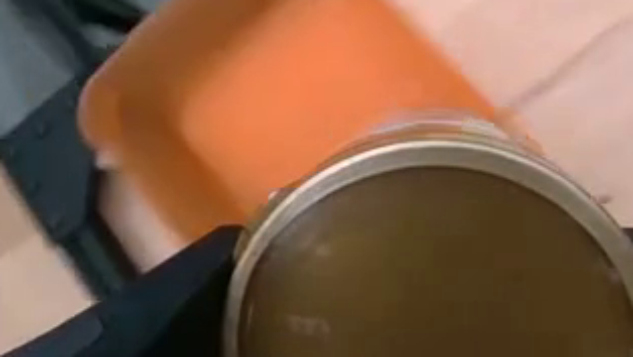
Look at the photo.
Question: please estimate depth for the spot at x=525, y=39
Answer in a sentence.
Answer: Seen from the camera, the spot at x=525, y=39 lies at a depth of 287 millimetres.

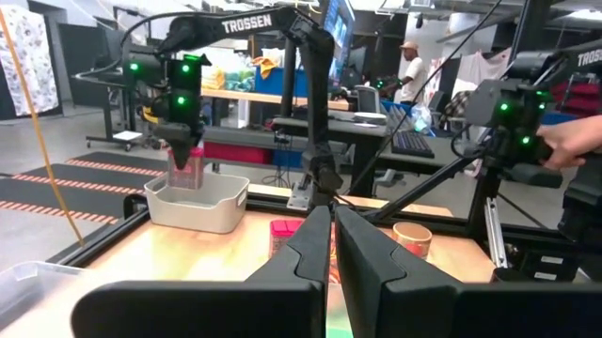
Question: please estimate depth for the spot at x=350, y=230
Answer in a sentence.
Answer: Seen from the camera, the spot at x=350, y=230 lies at a depth of 86 millimetres.

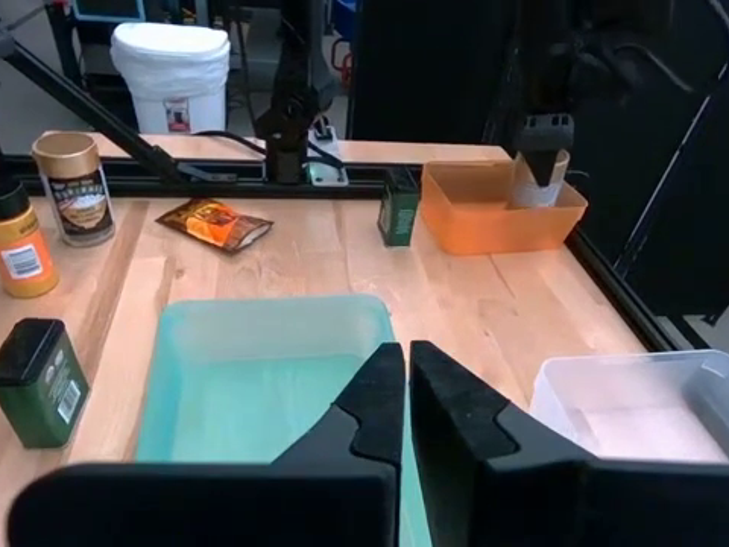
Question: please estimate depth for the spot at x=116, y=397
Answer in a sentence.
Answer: Seen from the camera, the spot at x=116, y=397 lies at a depth of 399 millimetres.

